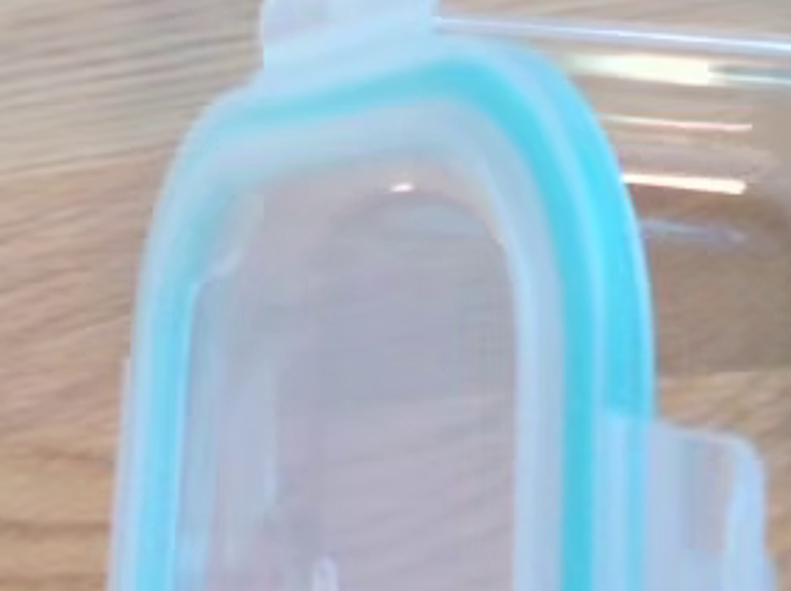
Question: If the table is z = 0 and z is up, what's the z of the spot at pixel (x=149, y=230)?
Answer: It's 0.0 cm up.

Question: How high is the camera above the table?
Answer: It's 32.1 cm up.

